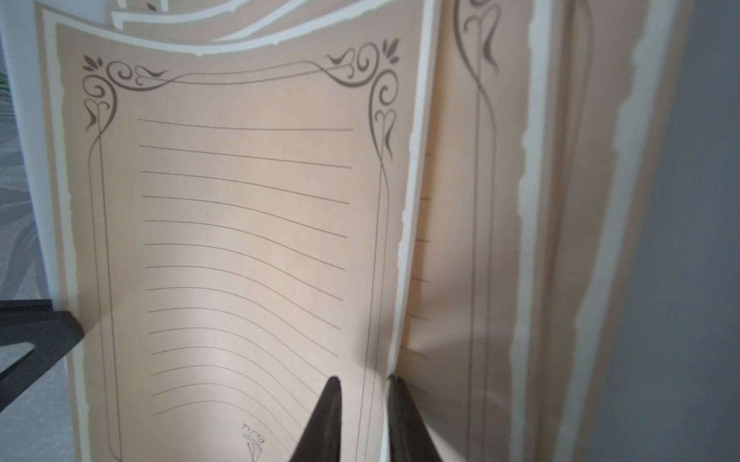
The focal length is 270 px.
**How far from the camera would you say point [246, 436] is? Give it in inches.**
5.5 in

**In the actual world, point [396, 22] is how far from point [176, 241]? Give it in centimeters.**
12.7 cm

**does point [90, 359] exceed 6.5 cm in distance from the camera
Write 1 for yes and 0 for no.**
1

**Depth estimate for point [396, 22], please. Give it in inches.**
3.1 in

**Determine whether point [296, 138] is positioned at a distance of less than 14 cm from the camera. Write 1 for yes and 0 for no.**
1

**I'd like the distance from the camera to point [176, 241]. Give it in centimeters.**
12.8 cm

